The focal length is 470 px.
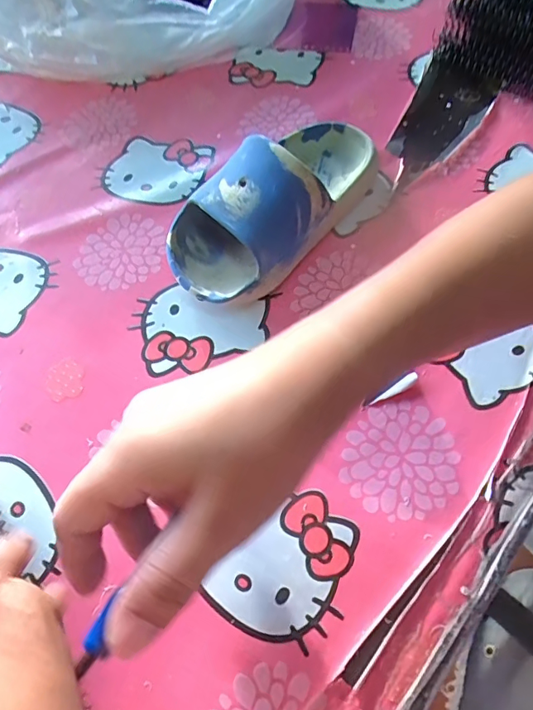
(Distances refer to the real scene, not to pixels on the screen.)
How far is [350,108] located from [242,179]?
178 millimetres

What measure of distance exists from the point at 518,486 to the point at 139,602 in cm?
19.9

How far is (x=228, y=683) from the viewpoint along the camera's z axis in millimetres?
219

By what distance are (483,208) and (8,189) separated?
0.346 meters

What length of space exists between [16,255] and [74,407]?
134 millimetres

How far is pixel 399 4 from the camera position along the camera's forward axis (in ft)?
1.543

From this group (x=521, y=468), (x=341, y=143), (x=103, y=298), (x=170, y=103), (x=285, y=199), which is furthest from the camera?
(x=170, y=103)

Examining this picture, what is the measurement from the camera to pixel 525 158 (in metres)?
0.358

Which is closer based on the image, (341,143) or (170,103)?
(341,143)

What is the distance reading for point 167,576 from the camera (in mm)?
155

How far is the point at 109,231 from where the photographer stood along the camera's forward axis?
0.347 meters

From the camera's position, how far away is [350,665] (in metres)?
0.217

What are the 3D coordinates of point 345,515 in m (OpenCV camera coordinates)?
(0.042, 0.085, 0.250)

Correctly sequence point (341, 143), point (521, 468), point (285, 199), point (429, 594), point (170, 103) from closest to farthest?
point (429, 594)
point (521, 468)
point (285, 199)
point (341, 143)
point (170, 103)

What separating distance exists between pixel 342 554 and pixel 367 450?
5.7 cm

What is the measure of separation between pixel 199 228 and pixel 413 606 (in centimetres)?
25.8

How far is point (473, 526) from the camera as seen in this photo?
24.3cm

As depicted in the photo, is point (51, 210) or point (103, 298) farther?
point (51, 210)

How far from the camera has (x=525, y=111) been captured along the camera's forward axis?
38.6 cm

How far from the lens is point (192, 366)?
29.4cm

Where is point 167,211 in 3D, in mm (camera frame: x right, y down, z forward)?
(-74, -107, 352)

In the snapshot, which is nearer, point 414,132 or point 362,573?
point 362,573

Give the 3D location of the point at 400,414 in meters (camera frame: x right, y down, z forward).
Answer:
(0.077, 0.035, 0.272)
